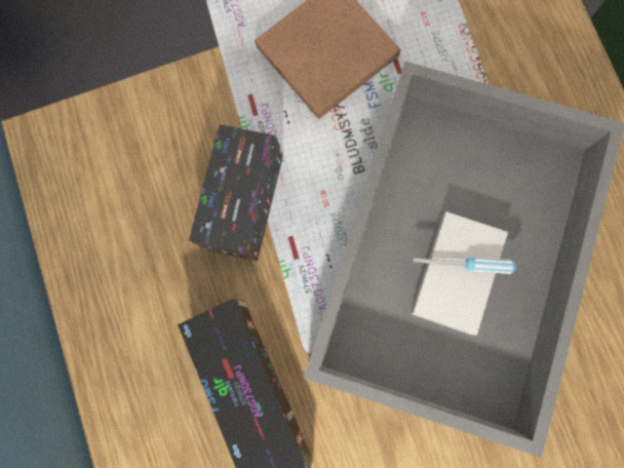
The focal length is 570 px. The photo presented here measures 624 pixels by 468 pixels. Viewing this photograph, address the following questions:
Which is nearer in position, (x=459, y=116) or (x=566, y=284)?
(x=566, y=284)

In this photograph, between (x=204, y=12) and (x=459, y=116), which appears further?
(x=204, y=12)

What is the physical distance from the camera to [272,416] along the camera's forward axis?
61.4cm

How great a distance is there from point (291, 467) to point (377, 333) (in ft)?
0.595

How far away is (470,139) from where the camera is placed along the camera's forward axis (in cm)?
71.9

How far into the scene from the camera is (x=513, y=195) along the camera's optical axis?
70.4 centimetres

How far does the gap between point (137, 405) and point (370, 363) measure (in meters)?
0.284

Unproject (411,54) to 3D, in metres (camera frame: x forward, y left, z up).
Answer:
(0.746, -0.131, 0.236)

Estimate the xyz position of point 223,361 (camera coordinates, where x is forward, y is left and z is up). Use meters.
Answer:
(0.627, 0.096, -0.139)

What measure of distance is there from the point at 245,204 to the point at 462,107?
0.973 ft

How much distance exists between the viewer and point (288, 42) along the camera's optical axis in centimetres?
73.6

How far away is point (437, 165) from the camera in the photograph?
716mm

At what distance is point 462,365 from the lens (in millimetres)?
674

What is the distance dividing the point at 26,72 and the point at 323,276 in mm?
1528

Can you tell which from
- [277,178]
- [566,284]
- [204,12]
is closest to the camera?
[566,284]

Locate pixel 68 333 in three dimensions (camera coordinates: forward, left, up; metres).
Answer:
(0.712, 0.300, -0.123)

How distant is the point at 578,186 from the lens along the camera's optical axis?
690mm

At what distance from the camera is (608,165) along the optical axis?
631 mm

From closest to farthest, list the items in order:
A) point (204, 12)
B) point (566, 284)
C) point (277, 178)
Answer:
point (566, 284)
point (277, 178)
point (204, 12)

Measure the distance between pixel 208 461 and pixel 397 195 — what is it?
0.393 m

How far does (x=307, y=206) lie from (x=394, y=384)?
24.2cm

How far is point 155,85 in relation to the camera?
0.760 meters
